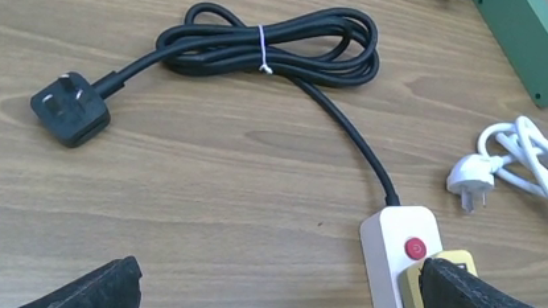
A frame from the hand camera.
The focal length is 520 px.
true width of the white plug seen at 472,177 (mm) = 35
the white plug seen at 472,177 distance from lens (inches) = 15.1
